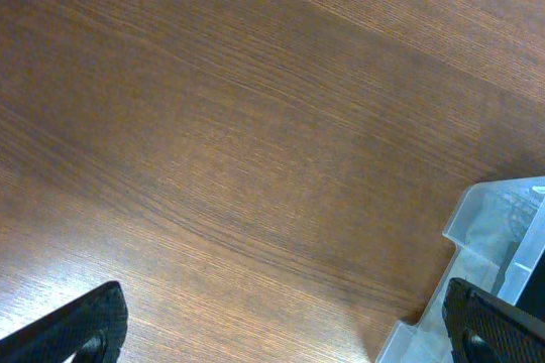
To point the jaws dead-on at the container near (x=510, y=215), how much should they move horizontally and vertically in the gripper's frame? right 0.188 m, down 0.073 m
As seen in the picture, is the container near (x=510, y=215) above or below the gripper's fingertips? above
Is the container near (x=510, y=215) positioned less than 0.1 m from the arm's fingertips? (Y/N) N
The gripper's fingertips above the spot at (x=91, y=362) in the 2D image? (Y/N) Y
